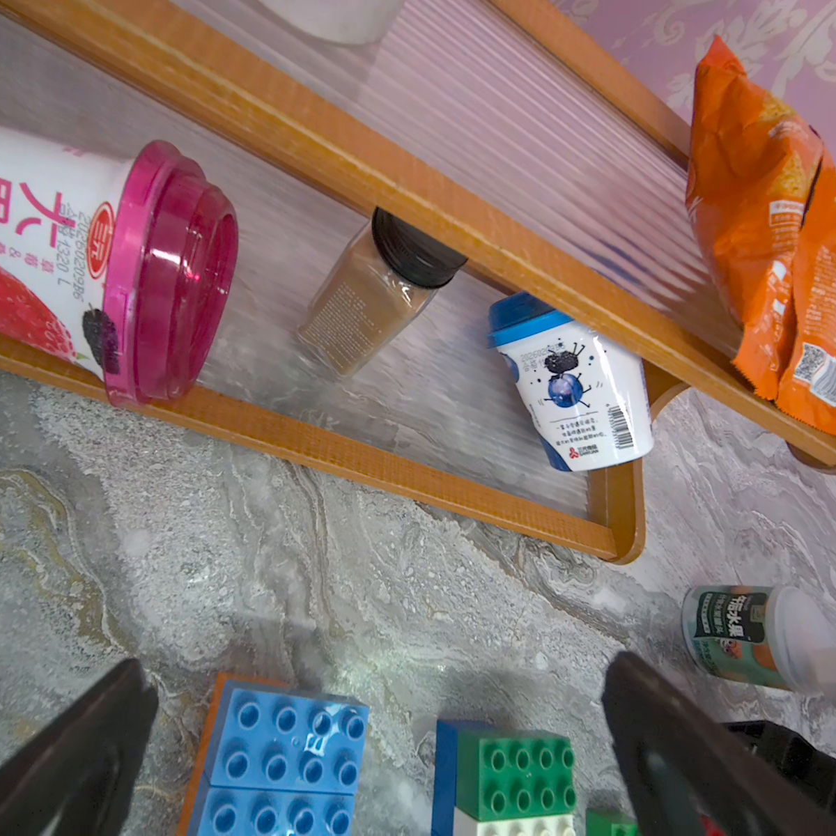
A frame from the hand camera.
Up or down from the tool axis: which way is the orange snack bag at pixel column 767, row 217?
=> For pointing at the orange snack bag at pixel column 767, row 217, the required vertical shift in the gripper's own frame is up.
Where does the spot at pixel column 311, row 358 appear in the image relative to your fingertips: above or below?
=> The spot at pixel column 311, row 358 appears above the fingertips in the image.
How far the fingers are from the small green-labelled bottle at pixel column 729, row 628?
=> The small green-labelled bottle at pixel column 729, row 628 is 38.2 cm away.
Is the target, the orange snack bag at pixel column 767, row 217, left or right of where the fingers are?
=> Confirmed: right.
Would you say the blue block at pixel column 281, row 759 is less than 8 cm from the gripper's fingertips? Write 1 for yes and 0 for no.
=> 0
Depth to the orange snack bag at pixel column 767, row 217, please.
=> 18.6 cm, roughly.
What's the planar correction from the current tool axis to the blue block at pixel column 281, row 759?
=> The in-plane displacement from the gripper axis to the blue block at pixel column 281, row 759 amounts to 4.0 cm to the left and 11.6 cm down.
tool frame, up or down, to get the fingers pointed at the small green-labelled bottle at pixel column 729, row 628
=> In the tool frame, the vertical direction toward the small green-labelled bottle at pixel column 729, row 628 is down.
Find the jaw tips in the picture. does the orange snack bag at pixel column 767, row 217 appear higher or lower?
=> In the picture, the orange snack bag at pixel column 767, row 217 appears higher than the jaw tips.
